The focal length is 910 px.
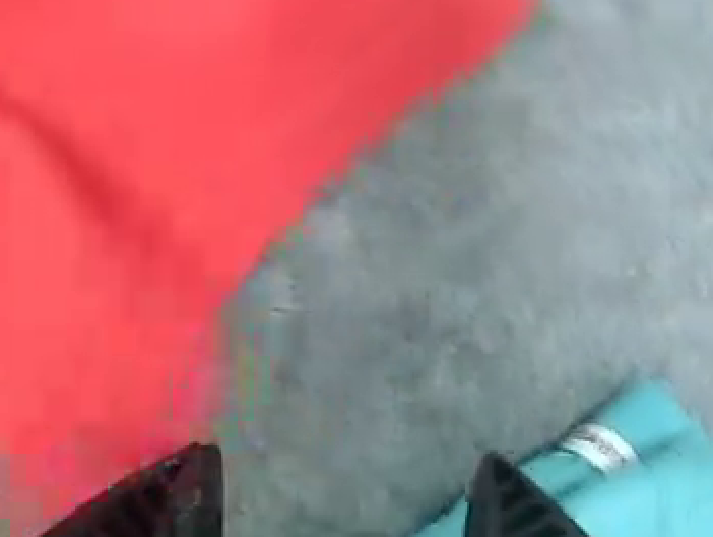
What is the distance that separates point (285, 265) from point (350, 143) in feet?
0.093

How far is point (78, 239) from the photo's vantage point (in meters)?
0.167

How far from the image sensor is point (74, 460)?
0.576ft

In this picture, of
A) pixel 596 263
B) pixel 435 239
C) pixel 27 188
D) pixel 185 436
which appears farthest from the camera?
pixel 596 263

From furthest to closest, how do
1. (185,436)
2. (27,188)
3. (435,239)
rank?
(435,239)
(185,436)
(27,188)

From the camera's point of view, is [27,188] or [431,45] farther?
[431,45]

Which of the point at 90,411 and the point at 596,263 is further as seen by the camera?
the point at 596,263

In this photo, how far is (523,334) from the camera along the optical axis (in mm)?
225

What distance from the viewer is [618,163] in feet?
0.749

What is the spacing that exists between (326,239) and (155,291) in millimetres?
38

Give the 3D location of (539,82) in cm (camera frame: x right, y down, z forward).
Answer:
(4.1, -4.1, 21.1)

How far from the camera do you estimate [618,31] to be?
0.719 feet

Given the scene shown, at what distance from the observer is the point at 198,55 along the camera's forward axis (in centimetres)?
17.2

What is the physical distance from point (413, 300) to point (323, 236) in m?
0.028

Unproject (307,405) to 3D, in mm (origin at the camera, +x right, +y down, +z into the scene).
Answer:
(-11, 30, 199)

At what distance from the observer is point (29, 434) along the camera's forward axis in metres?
0.170

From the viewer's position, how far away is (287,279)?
19.1 centimetres

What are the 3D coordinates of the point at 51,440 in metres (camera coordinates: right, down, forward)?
(-0.059, 0.033, 0.172)

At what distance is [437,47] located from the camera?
0.644 ft

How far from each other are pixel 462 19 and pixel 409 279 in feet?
0.184

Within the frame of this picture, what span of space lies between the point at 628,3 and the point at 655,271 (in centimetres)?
6.7

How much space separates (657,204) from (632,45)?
0.040m
